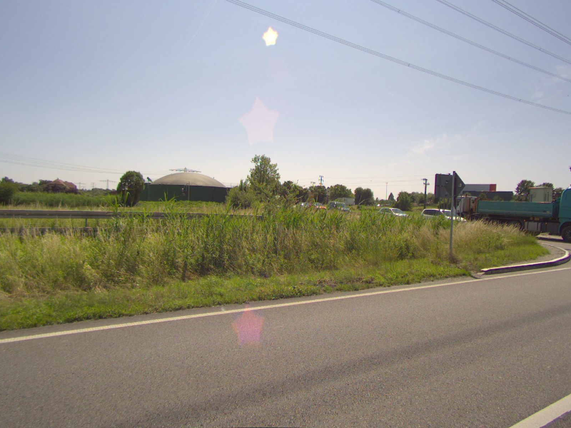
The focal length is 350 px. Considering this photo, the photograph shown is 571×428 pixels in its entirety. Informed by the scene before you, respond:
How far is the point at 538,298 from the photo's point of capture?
268 inches

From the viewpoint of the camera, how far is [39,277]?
6.44 metres

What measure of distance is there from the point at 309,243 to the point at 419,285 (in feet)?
12.4

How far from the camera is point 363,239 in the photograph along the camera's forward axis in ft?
38.0

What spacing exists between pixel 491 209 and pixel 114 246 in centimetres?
2717

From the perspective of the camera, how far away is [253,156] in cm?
7301

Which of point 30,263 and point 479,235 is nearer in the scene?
point 30,263

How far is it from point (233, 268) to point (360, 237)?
507 centimetres

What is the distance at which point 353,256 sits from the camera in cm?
1067

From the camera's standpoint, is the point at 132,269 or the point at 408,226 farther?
the point at 408,226

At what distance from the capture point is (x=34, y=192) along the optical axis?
66.5m

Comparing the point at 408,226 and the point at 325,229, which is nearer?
the point at 325,229

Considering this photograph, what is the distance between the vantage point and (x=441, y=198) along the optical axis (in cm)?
2506

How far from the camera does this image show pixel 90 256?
7350mm

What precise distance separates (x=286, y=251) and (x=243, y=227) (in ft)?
5.26

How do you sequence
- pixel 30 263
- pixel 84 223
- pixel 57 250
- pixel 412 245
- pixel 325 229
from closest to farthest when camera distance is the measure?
1. pixel 30 263
2. pixel 57 250
3. pixel 325 229
4. pixel 412 245
5. pixel 84 223

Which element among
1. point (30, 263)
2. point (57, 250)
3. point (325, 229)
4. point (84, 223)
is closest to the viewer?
point (30, 263)

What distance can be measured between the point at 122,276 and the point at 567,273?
37.8ft

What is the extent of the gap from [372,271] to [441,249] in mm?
3789

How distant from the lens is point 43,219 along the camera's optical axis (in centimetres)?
1350

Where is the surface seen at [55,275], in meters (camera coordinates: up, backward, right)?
(-1.12, -6.50, -4.40)

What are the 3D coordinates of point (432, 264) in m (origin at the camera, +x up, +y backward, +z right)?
(-1.31, -9.67, 3.95)

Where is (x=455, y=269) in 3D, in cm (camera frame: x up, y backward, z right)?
(-142, -966, 456)
